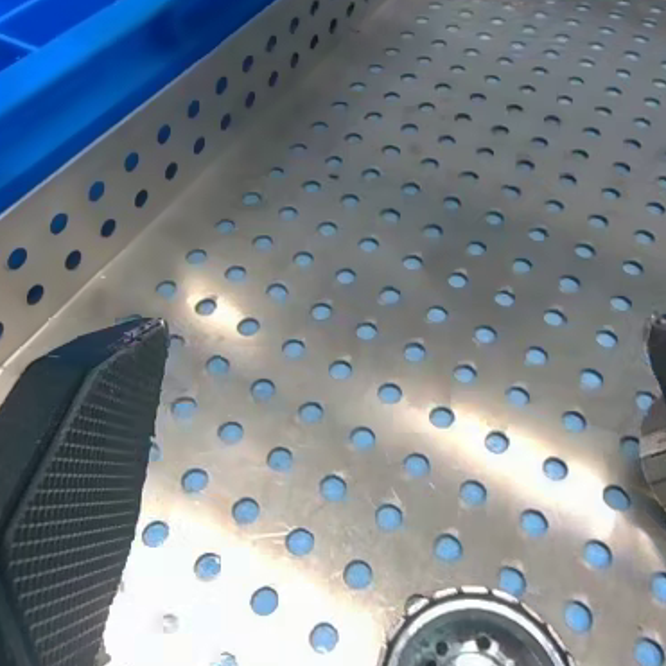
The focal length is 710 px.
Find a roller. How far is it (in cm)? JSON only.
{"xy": [471, 661], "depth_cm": 13.3}
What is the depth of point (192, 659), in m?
0.155
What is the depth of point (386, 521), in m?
0.177
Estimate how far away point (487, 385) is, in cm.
20.4
